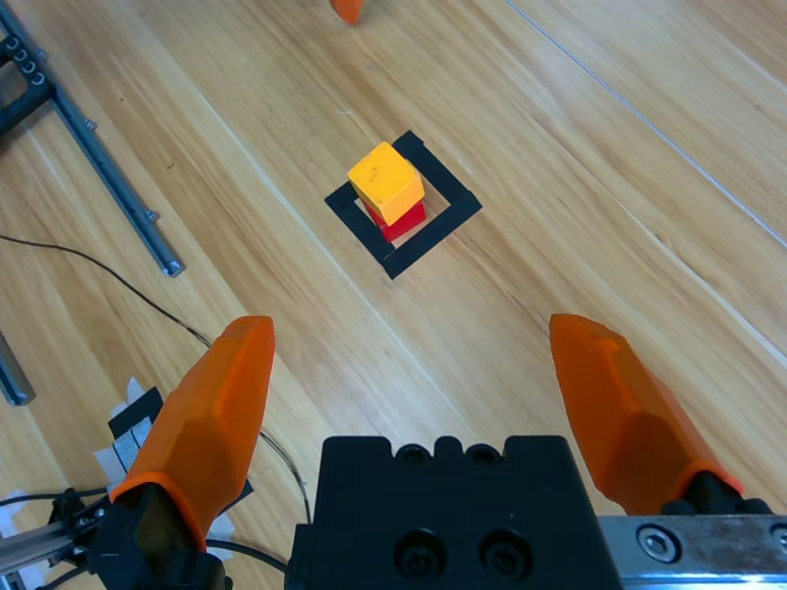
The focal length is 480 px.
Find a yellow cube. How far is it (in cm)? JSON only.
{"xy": [386, 181], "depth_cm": 35.4}
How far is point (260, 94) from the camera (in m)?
0.48
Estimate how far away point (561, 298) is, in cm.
39.8
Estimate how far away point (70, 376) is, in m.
0.45
